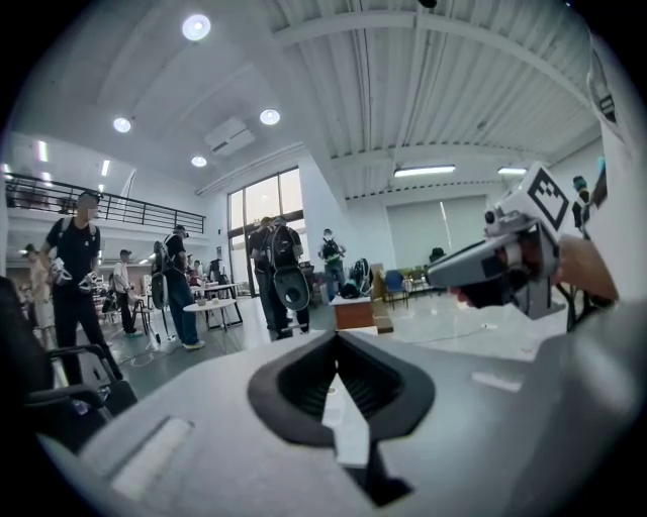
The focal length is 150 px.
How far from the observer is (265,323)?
2413 mm

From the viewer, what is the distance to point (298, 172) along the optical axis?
484.1cm

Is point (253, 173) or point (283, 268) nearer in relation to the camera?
point (283, 268)

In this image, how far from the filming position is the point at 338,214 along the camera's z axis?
4.233m

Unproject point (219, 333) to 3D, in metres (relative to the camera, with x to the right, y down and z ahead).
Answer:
(-1.730, 1.220, 1.984)

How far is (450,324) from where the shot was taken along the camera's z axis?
1853 mm

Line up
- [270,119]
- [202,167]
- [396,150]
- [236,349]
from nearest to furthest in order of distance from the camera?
[236,349]
[396,150]
[270,119]
[202,167]

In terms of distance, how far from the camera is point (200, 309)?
1068 millimetres

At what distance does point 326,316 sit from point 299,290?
129.3 cm

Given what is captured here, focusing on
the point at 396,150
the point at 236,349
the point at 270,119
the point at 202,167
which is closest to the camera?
the point at 236,349

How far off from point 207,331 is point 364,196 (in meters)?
4.725

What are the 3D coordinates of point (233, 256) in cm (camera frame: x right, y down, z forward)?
(-377.4, -0.3, 546.3)

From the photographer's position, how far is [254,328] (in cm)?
220.9

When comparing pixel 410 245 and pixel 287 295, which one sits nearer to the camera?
pixel 287 295

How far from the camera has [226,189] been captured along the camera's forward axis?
214.12 inches

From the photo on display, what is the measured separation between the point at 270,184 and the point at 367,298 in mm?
5440

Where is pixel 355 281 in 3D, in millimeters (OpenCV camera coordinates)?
(301, 277, 1725)

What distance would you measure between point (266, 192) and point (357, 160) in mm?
4177

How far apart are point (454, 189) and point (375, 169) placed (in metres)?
2.939

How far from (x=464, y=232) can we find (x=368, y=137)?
12.893ft

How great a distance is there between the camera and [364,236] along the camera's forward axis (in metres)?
4.111

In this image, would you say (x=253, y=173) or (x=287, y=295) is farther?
(x=253, y=173)

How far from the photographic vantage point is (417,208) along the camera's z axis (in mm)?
3901
